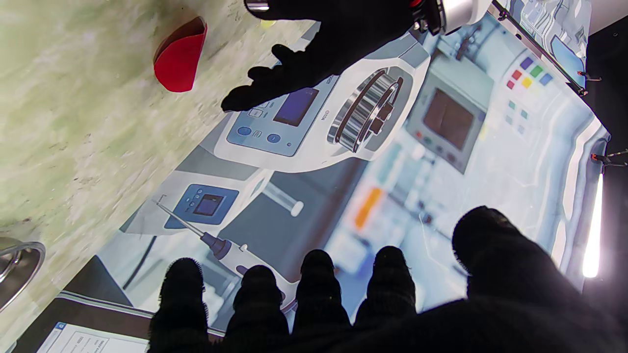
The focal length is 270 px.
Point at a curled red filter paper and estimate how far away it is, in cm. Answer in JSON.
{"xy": [179, 56], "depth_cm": 26.1}
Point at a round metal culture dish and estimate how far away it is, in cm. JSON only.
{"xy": [14, 266], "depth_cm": 23.5}
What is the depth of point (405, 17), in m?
0.227
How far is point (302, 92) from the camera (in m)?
0.708
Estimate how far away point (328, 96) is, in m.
0.727
